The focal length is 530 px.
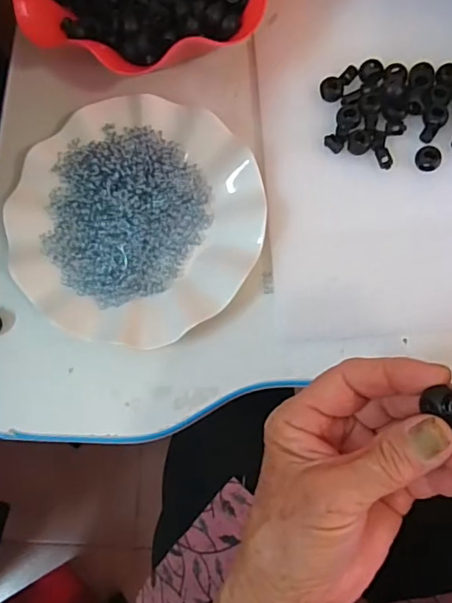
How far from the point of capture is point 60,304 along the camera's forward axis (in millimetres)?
367

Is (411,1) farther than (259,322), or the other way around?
(411,1)

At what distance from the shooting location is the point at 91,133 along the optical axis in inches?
15.74

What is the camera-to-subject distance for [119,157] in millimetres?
382

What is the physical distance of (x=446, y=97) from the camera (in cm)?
38.0

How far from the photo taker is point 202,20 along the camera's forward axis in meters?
0.37

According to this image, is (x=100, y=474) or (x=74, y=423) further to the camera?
(x=100, y=474)

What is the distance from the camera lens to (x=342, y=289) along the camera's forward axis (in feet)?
1.20

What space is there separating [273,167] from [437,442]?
24.4 centimetres

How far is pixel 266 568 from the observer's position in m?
0.23

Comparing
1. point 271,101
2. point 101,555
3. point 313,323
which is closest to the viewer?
point 313,323

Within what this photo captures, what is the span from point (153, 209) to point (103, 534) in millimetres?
816

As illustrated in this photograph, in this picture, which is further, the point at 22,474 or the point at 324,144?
the point at 22,474

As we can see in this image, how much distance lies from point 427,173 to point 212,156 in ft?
0.51

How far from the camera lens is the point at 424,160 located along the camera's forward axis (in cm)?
37.4

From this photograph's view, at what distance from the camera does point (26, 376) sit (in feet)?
1.25

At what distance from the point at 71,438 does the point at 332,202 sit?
0.25 meters

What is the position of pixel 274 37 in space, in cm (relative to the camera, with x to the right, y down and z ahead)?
(3.9, -21.1, 41.9)

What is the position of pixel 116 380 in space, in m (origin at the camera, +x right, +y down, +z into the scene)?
(-0.077, 0.055, 0.370)

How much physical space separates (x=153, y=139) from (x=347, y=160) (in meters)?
0.14

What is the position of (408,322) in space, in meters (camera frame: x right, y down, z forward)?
(0.126, 0.014, 0.361)

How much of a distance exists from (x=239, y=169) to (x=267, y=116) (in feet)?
0.18

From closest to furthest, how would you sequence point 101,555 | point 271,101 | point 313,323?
1. point 313,323
2. point 271,101
3. point 101,555
